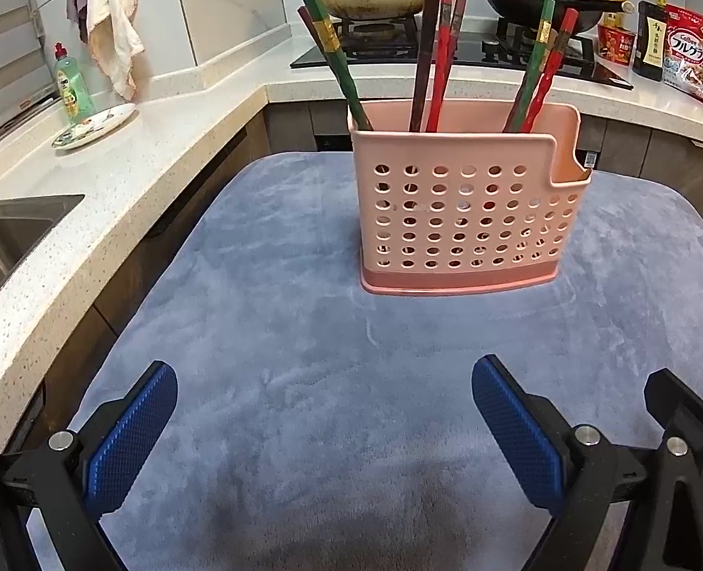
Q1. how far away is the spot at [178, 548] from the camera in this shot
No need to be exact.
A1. 17 cm

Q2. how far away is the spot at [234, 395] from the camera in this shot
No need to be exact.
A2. 25 cm

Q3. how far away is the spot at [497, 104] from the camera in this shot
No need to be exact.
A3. 24 cm

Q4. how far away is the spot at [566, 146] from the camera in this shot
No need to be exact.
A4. 25 cm

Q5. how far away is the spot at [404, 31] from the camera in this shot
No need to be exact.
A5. 74 cm

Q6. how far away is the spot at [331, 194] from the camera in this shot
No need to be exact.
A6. 42 cm

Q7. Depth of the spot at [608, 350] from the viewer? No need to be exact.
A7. 25 cm

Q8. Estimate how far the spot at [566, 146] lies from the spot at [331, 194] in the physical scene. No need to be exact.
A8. 26 cm

